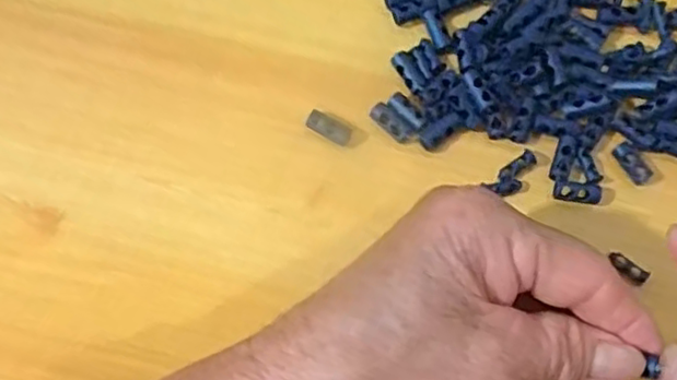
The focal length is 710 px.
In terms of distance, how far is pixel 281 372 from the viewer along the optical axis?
0.20 m

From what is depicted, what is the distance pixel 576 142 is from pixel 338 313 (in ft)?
0.45

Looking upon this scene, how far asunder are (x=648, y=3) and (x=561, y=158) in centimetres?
8.1

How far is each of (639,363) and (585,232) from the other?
0.07 m

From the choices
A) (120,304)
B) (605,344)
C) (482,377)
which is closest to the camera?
(482,377)

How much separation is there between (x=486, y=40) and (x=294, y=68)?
79 mm

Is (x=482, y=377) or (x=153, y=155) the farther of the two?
(x=153, y=155)

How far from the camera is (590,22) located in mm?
298

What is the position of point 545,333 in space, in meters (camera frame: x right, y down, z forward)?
(0.063, 0.044, 0.208)

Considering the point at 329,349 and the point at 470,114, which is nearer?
the point at 329,349

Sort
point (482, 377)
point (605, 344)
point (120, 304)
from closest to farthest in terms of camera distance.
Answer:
point (482, 377) → point (605, 344) → point (120, 304)

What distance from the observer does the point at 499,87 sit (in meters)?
0.29

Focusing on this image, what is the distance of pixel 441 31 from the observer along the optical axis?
0.30 m

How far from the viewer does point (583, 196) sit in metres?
0.28

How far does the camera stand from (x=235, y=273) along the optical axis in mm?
273

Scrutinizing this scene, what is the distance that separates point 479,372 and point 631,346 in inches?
2.30

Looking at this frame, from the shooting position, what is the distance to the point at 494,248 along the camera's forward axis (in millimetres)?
200

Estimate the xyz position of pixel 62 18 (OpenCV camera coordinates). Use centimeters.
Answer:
(-11.4, -7.1, 31.2)

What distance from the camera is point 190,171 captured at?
0.948ft

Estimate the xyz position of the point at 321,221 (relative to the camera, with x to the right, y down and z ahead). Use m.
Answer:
(-0.006, 0.013, 0.278)

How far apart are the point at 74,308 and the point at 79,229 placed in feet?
0.10

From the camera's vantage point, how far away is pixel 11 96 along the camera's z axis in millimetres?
300

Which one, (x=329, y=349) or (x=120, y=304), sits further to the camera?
(x=120, y=304)
